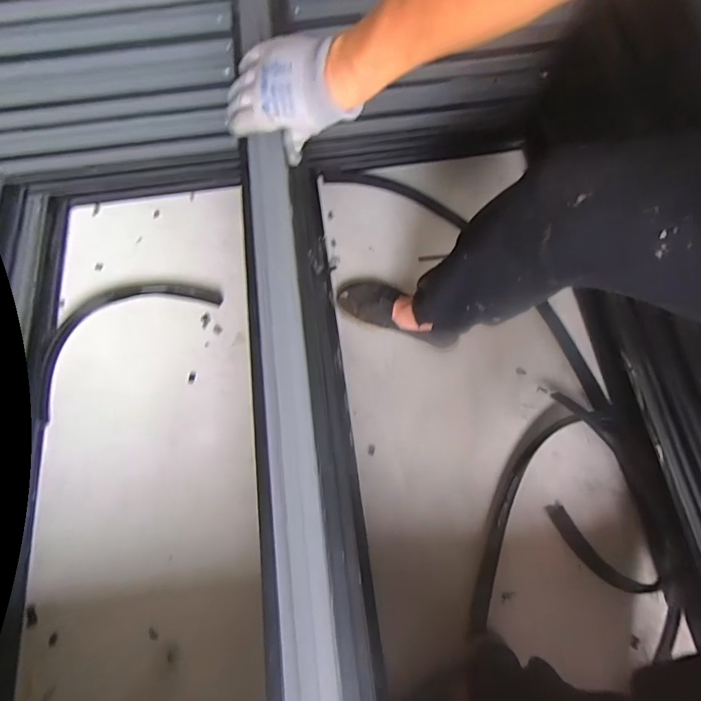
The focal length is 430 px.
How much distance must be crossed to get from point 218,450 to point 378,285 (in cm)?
44.9

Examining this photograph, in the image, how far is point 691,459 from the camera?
1.968ft

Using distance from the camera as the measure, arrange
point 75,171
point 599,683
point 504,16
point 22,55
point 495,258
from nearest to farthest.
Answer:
1. point 504,16
2. point 495,258
3. point 599,683
4. point 22,55
5. point 75,171

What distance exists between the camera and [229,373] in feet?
2.812

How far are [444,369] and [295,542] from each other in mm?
447

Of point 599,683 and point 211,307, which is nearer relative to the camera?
point 599,683

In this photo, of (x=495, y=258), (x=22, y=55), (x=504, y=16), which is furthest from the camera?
(x=22, y=55)

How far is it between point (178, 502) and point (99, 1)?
81.2 centimetres

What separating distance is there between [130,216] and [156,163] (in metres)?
0.191

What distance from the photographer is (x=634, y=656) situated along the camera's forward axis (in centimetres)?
66.3

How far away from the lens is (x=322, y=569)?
66.1 cm

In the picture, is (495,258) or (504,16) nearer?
(504,16)

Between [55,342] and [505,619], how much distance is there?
3.253 feet

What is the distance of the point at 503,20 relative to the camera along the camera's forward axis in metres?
0.291

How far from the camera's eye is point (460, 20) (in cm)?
29.4

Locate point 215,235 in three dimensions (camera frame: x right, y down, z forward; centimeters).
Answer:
(-30.7, -26.0, 97.1)

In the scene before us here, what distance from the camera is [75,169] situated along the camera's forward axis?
2.845ft

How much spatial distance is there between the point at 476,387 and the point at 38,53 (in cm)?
96.9

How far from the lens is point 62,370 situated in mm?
862

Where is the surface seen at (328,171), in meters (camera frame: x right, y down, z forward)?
(-0.052, -0.431, 1.030)

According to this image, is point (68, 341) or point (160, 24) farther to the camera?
point (68, 341)

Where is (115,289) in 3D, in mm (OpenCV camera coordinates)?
(-509, -131, 929)

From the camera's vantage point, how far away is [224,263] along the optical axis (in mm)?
945
